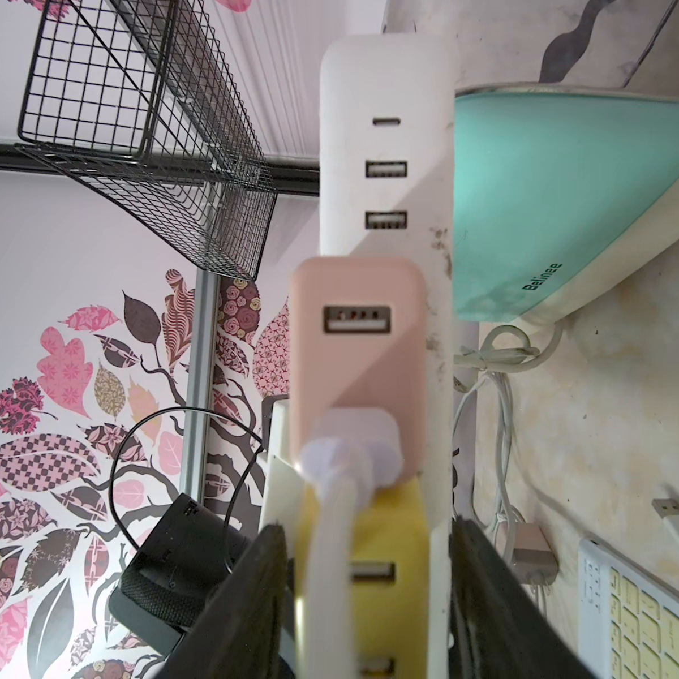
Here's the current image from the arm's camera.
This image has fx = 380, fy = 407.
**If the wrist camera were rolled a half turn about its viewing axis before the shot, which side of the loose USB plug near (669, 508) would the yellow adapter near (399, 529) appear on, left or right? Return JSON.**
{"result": "right"}

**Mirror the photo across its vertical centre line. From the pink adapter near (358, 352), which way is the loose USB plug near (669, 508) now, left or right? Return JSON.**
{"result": "left"}

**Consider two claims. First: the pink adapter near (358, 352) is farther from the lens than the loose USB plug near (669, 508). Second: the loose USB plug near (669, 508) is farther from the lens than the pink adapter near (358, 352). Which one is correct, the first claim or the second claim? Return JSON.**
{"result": "the second claim"}

